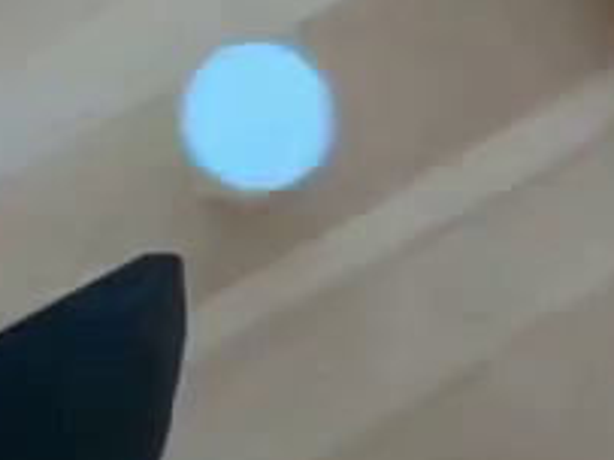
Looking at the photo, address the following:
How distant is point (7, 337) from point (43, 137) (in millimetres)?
149

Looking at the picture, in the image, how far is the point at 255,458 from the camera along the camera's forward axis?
229 millimetres

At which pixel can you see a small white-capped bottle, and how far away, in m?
(255, 116), 0.172 m

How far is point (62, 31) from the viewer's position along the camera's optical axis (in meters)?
0.230

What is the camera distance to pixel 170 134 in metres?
0.231

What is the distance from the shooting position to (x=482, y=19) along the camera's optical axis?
0.241 meters

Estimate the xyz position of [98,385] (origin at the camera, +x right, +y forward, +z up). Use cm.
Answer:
(-1.7, 8.5, -1.3)

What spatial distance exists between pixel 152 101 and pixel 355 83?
0.159ft

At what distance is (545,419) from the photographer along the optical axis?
23.7cm

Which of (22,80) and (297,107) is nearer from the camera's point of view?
(297,107)

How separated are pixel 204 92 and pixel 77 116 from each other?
68 millimetres

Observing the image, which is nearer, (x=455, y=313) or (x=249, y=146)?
(x=249, y=146)

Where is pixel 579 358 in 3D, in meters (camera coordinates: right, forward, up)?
(0.067, 0.239, -0.031)

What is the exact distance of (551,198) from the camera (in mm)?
241

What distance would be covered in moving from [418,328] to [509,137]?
5.2cm

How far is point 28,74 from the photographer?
0.229 m

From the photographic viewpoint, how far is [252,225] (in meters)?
0.232
